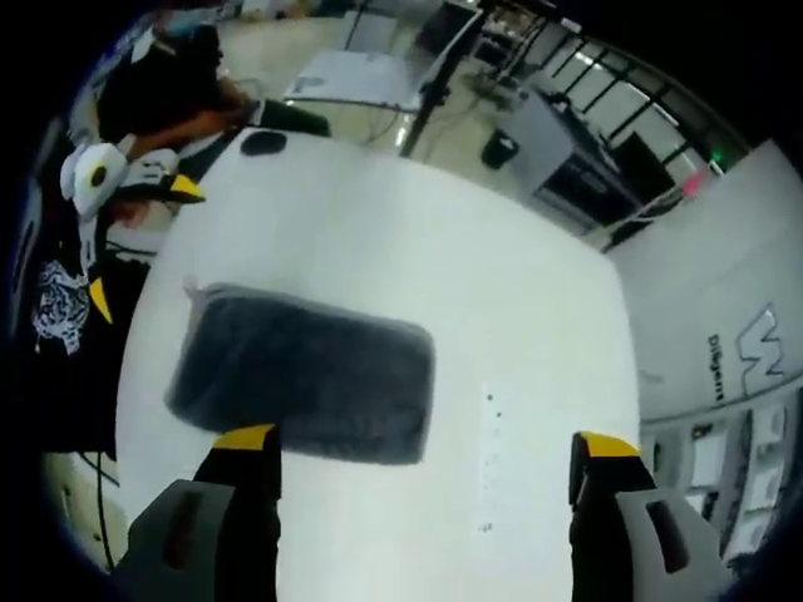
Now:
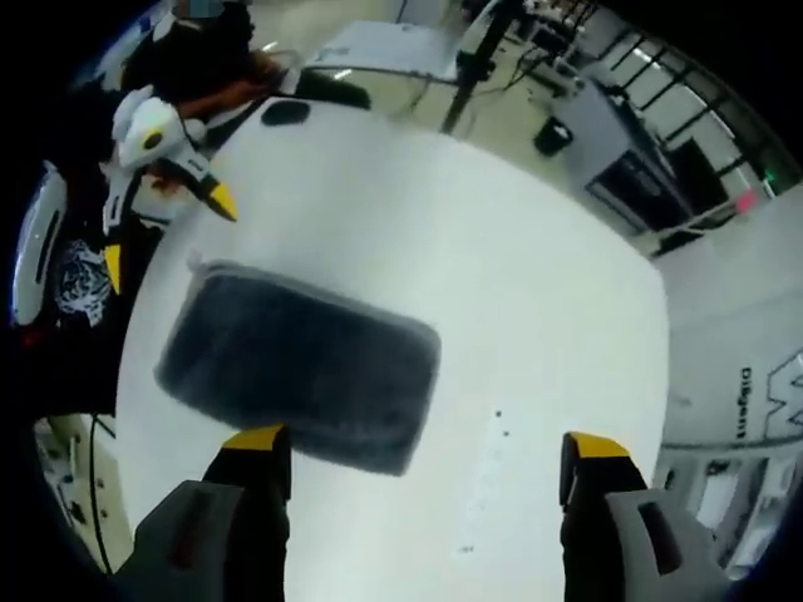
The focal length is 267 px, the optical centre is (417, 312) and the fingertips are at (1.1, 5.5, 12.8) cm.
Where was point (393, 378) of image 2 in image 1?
[395, 376]
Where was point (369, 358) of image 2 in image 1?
[372, 359]
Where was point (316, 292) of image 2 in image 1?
[314, 306]
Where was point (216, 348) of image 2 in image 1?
[224, 368]
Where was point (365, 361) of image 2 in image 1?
[369, 363]
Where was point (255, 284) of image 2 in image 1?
[257, 302]
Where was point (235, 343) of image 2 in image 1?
[245, 359]
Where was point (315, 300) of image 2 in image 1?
[314, 312]
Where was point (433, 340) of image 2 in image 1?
[426, 340]
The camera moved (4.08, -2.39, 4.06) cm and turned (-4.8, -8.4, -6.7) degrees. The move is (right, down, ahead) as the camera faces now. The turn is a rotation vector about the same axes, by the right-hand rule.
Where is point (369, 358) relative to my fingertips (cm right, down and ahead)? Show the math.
Match in image 1: (372, 359)
Lens distortion: small
Without the rotation = (372, 359) rotated by (4.8, 8.4, 6.7) degrees = (408, 333)
Parallax in x = 408 - 369 = 39 px
Pixels from centre = 408 - 417 = -9 px
Depth = (focal length * move right - pixels from centre * move ahead) / parallax = (267 * 4.08 - (-9) * 4.06) / 39 = (1089.36 - (-36.54)) / 39 = 1125.9 / 39 = 28.9 cm
Right of the camera = (x - centre x) * depth / focal length = (369 - 417) * 28.9 / 267 = -5.2 cm
Down from the camera = (y - centre y) * depth / focal length = (358 - 312) * 28.9 / 267 = 5.0 cm
Offset = (right, down, depth) - fingertips = (-5.2, 5.0, 28.9) - (1.1, 5.5, 12.8) = (-6.3, -0.5, 16.1) cm
Is that point where the fingertips would close? no
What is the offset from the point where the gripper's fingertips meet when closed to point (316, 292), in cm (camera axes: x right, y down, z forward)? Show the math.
Match in image 1: (314, 306)
Lens distortion: small
Without the rotation = (314, 306) rotated by (4.8, 8.4, 6.7) degrees = (359, 275)
Parallax in x = 359 - 316 = 43 px
Pixels from centre = 359 - 417 = -58 px
Depth = (focal length * move right - pixels from centre * move ahead) / parallax = (267 * 4.08 - (-58) * 4.06) / 43 = (1089.36 - (-235.48)) / 43 = 1324.84 / 43 = 30.8 cm
Right of the camera ~ -12.1 cm
Down from the camera ~ -2.4 cm
Offset = (right, down, depth) - fingertips = (-12.1, -2.4, 30.8) - (1.1, 5.5, 12.8) = (-13.2, -7.9, 18.0) cm
Is that point where the fingertips would close? no
